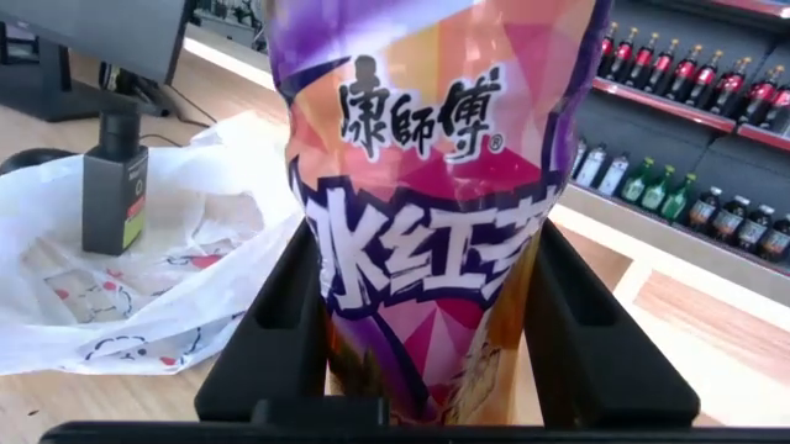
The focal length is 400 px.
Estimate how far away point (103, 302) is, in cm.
34.0
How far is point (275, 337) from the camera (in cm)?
7.8
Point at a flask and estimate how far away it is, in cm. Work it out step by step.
Location: (114, 185)
Edge pixels: (113, 254), (116, 107)
Size in pixels = sqrt((116 - 113)^2 + (254 - 107)^2) = 147 px
Physical size ≈ 14.1 cm
Depth = focal length * physical size / size in pixels = 400 * 14.1 / 147 = 38.4 cm
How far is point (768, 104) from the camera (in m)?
1.380
